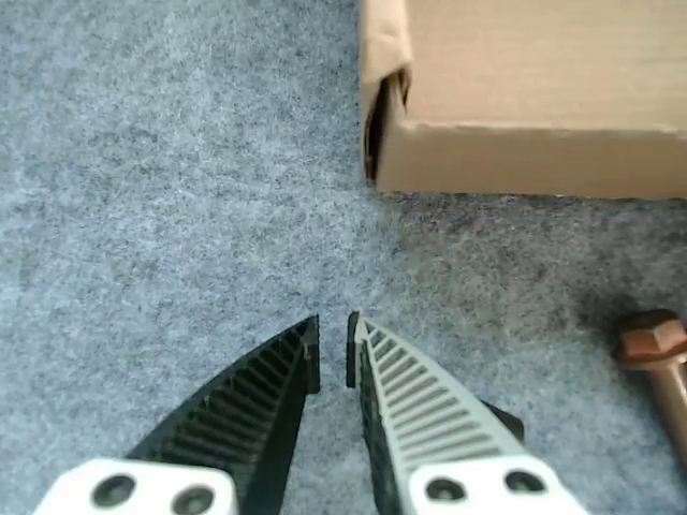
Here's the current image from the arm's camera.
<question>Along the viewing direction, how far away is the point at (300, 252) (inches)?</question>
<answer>5.0</answer>
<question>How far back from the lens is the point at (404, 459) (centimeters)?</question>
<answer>7.6</answer>
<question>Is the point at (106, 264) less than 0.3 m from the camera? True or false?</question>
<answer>True</answer>
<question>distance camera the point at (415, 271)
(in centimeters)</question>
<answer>12.6</answer>
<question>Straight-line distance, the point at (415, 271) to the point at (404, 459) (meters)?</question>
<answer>0.057</answer>
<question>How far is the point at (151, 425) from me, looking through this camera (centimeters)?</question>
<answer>12.4</answer>
